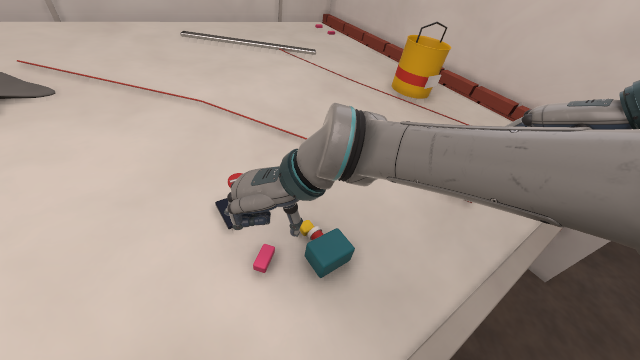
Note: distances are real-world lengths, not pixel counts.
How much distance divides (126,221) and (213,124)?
39.6cm

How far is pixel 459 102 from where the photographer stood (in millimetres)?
1266

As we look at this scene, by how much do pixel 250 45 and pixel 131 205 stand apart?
1136mm

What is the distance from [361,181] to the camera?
26.6 centimetres

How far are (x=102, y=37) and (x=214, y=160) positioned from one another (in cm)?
104.1

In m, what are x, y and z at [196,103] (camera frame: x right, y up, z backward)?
(-0.426, 0.264, -0.902)

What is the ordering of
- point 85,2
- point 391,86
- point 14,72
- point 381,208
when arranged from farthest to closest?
point 85,2, point 391,86, point 14,72, point 381,208

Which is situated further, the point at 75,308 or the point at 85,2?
the point at 85,2

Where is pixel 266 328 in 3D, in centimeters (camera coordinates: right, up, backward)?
(-8.8, -24.5, -43.1)

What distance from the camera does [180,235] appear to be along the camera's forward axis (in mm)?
530

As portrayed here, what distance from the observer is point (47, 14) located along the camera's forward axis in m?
1.326

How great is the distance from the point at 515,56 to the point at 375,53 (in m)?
0.734

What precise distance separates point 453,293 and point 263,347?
37.8 cm

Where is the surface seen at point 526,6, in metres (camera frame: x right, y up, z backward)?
(0.943, 0.792, -1.195)

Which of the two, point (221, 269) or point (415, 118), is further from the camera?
point (415, 118)

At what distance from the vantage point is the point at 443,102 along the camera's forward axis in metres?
1.236

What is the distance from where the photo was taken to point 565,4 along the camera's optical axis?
109.5 cm

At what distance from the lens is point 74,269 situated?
453 millimetres

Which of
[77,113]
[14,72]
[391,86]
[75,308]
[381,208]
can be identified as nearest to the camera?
[75,308]

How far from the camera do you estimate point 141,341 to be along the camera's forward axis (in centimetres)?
39.3

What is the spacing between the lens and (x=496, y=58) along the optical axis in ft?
4.423

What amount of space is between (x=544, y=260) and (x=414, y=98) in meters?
1.179

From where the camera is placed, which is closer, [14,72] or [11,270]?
[11,270]
